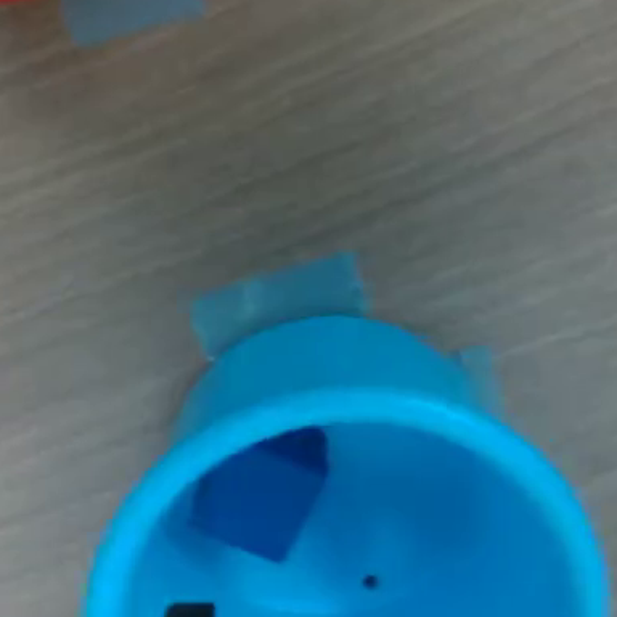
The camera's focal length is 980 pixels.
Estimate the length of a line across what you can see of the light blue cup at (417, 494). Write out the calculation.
True size ≈ 8.1 cm
Edge pixels: (130, 494), (572, 494)
Size in the image = 572 − 130 = 442 px
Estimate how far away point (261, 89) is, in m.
0.232
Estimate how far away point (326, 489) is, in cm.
25.8
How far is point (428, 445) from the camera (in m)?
0.249
